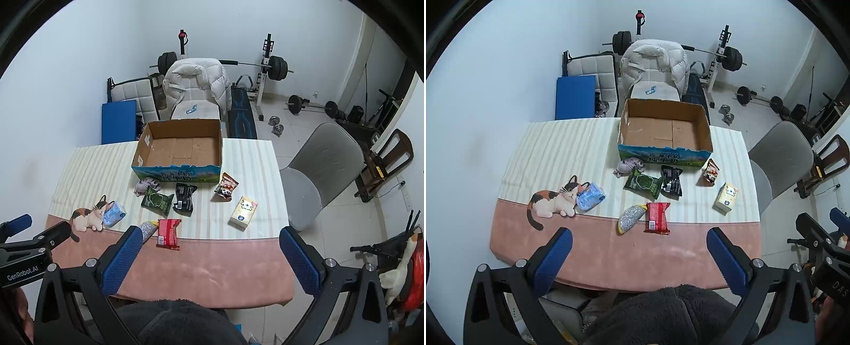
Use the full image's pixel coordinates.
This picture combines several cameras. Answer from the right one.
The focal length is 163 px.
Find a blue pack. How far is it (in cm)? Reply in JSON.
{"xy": [589, 197], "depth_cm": 53.7}
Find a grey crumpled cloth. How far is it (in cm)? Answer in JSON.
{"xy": [627, 166], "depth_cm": 58.3}
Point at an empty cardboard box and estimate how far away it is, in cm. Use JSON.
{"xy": [665, 128], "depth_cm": 69.5}
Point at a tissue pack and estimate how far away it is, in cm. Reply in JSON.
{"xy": [725, 199], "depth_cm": 52.9}
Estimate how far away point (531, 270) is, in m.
0.066
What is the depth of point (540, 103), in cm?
79.5
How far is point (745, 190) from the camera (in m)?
0.587
